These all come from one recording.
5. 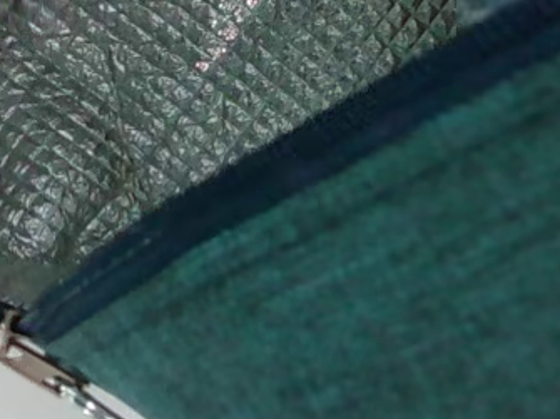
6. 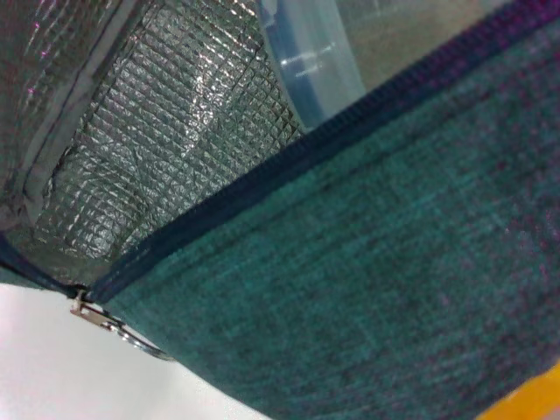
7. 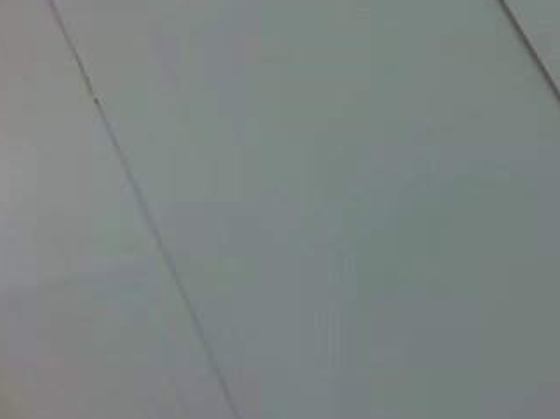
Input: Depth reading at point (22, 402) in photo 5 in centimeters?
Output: 27.4
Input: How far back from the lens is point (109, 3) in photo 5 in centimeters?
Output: 24.4
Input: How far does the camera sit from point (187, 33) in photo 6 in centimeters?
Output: 24.0
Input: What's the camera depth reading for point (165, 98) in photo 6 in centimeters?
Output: 24.3
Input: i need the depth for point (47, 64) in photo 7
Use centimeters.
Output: 87.3
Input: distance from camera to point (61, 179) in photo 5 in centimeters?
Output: 24.7
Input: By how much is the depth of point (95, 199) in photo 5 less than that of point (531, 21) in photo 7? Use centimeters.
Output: 23.0
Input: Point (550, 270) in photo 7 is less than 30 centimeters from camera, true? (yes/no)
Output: No
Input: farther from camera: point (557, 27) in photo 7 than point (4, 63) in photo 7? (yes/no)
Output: No
